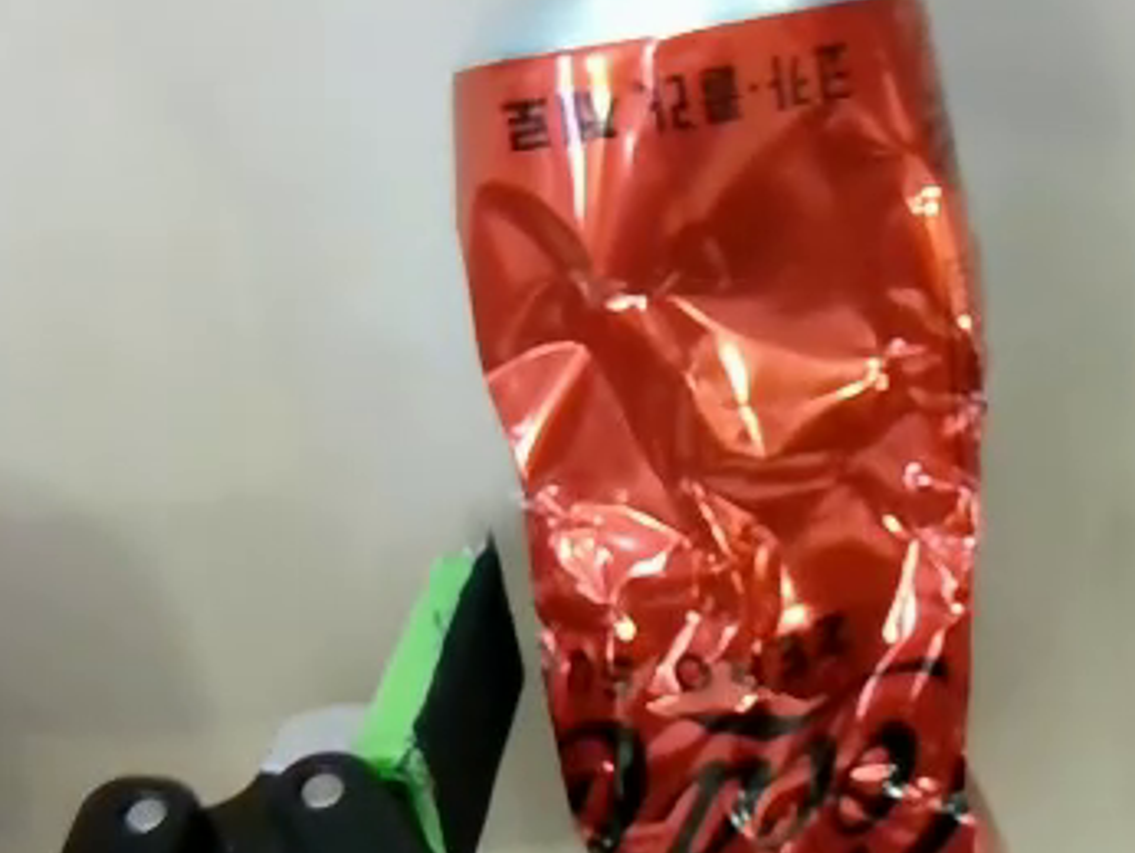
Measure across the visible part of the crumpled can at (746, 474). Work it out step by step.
True size ≈ 4.5 cm
Endpoints: (526, 505), (978, 443)
Size in the image = √((978 − 526)² + (505 − 443)²) = 456 px
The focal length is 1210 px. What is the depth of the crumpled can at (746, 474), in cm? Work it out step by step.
Depth = focal length × true size ÷ size in the image = 1210 × 4.5 ÷ 456 = 11.9 cm
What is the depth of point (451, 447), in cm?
15.4
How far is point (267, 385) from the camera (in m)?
0.151
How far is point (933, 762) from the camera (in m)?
0.116
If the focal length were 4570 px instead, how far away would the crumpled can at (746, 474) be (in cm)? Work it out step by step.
Depth = focal length × true size ÷ size in the image = 4570 × 4.5 ÷ 456 = 45.1 cm
